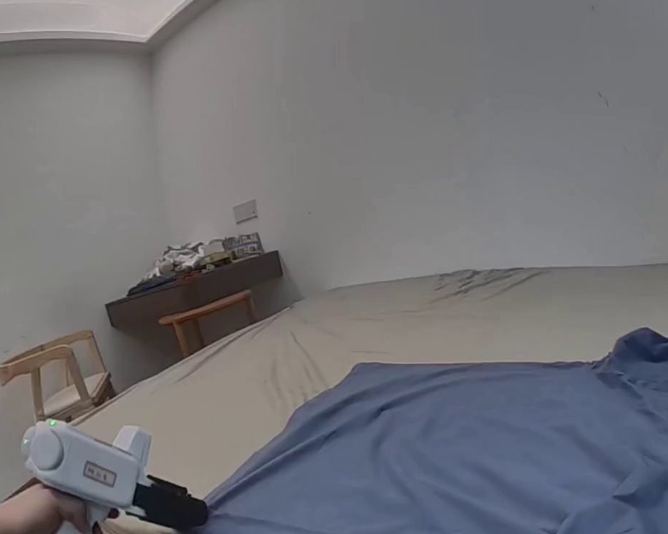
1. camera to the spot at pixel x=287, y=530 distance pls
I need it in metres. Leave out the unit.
0.37
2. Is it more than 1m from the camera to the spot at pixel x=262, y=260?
Yes
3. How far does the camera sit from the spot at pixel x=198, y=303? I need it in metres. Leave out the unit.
1.78
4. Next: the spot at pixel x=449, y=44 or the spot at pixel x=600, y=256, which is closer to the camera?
spot at pixel x=600, y=256
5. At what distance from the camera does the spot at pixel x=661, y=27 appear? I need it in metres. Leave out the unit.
1.03
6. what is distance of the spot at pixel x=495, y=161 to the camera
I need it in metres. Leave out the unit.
1.48
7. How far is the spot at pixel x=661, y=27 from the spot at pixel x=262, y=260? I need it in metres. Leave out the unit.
2.01
